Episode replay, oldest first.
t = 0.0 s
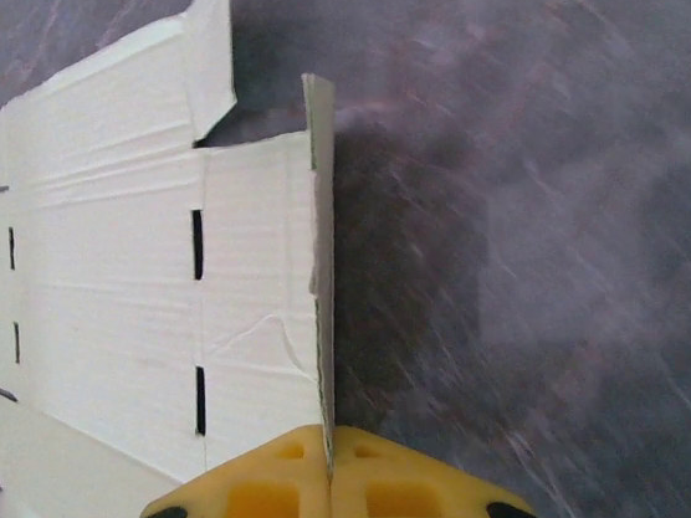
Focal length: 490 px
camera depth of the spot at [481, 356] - 95 mm
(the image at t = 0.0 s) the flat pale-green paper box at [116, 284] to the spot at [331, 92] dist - 104 mm
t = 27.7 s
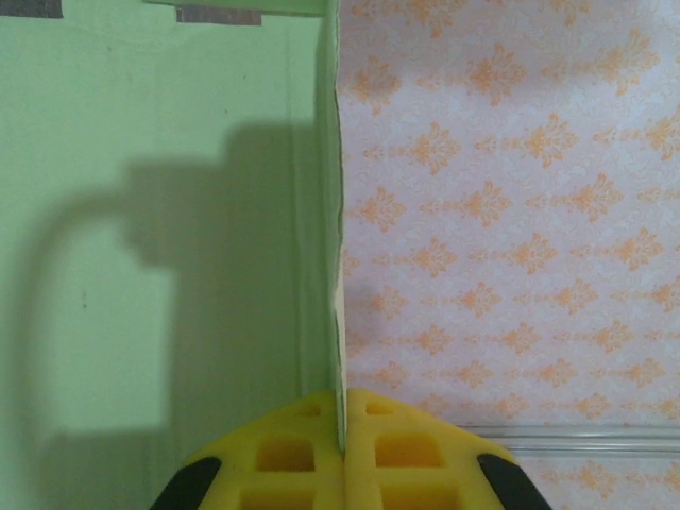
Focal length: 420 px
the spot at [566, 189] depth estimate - 474 mm
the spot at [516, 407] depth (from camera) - 666 mm
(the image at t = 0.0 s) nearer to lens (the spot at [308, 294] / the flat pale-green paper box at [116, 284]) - the spot at [308, 294]
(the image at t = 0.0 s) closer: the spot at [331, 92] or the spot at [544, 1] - the spot at [544, 1]
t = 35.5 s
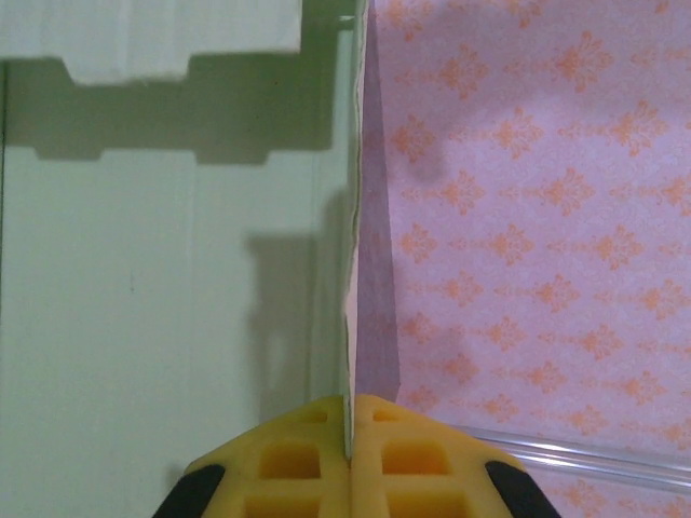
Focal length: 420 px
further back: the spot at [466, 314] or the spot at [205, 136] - the spot at [466, 314]
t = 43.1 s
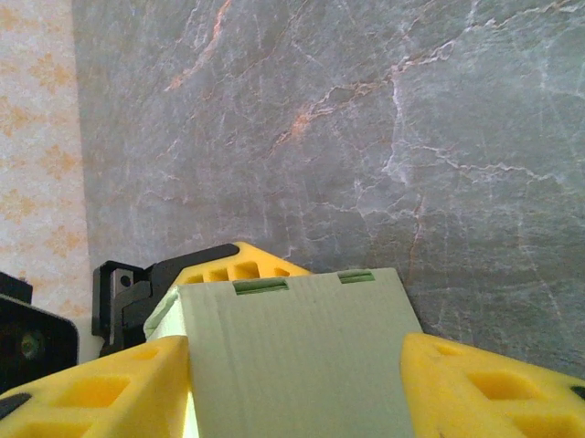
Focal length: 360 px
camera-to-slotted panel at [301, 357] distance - 107 mm
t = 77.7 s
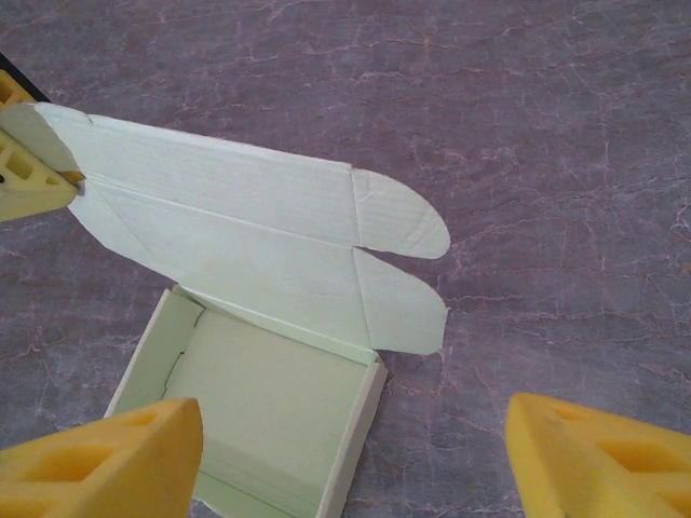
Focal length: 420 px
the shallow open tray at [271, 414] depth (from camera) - 275 mm
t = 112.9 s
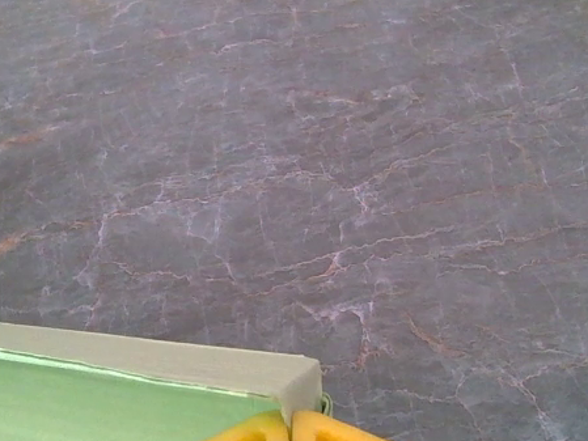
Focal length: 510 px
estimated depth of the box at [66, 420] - 125 mm
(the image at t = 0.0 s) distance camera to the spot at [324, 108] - 110 mm
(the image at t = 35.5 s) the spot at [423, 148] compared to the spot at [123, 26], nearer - the spot at [123, 26]
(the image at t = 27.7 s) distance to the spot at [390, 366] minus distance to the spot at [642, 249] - 137 mm
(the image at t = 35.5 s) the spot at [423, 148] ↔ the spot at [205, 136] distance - 441 mm
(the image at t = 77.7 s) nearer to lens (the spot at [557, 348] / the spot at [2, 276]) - the spot at [557, 348]
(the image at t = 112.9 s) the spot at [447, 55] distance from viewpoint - 336 mm
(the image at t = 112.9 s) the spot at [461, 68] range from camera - 325 mm
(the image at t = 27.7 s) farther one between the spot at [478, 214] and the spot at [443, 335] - the spot at [443, 335]
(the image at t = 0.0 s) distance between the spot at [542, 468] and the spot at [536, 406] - 12 mm
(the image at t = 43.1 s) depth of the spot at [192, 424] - 87 mm
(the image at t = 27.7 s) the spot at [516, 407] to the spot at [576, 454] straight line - 113 mm
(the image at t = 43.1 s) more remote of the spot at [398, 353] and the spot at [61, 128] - the spot at [61, 128]
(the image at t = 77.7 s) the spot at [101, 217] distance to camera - 238 mm
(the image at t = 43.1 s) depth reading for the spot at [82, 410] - 59 mm
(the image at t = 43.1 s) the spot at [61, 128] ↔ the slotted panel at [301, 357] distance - 659 mm
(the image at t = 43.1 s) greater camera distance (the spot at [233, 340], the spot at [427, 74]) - the spot at [427, 74]
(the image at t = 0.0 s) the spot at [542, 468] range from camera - 89 mm
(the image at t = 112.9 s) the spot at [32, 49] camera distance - 449 mm
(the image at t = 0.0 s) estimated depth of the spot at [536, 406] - 90 mm
